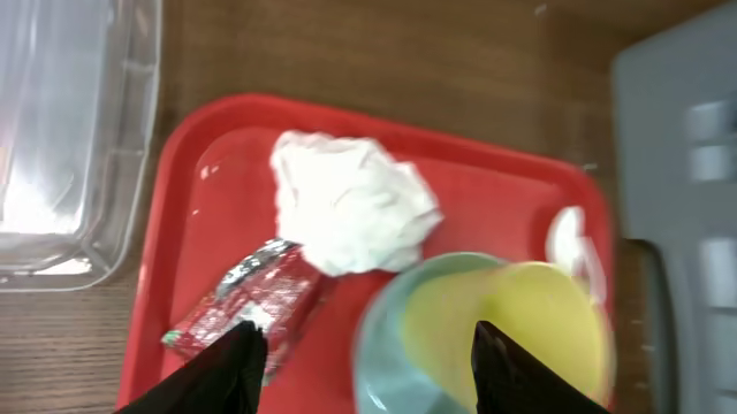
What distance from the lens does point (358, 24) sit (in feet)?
0.819

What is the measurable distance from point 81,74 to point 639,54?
394mm

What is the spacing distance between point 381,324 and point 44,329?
0.166 m

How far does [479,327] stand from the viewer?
0.089 metres

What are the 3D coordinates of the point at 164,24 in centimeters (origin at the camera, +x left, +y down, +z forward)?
(11.7, -10.4, 21.0)

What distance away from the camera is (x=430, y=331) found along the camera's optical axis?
0.180 metres

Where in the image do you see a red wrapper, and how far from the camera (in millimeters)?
(248, 301), 201 millimeters

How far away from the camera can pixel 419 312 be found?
19.5 cm

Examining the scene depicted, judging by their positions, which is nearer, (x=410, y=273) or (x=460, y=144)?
(x=410, y=273)

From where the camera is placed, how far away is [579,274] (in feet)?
0.876

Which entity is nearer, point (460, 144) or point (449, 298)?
point (449, 298)

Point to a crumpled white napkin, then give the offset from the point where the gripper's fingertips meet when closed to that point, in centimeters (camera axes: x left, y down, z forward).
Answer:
(351, 205), offset (0.9, -3.5, 10.3)

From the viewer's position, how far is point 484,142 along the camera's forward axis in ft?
0.890

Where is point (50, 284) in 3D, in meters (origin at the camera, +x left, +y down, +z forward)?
(0.154, 0.037, 0.178)

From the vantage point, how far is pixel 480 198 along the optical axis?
0.260 m

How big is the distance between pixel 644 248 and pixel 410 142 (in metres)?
0.224

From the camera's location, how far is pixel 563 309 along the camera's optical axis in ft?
0.574

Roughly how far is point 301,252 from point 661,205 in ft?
0.893

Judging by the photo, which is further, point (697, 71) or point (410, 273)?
point (697, 71)
